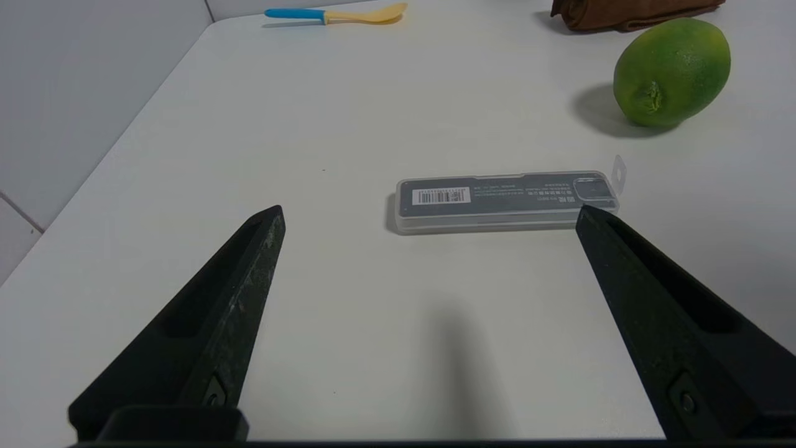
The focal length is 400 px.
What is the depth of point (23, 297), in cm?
23.5
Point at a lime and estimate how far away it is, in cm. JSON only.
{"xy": [671, 71], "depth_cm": 24.5}
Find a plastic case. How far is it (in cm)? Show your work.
Pixel: (506, 200)
Endpoints: (396, 207), (616, 197)
Apparent size = √((616 - 396)² + (207 - 197)²) = 220 px
True size ≈ 12.3 cm
Depth = focal length × true size / apparent size = 400 × 12.3 / 220 = 22.4 cm
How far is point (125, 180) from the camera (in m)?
0.31
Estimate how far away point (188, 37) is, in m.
0.48
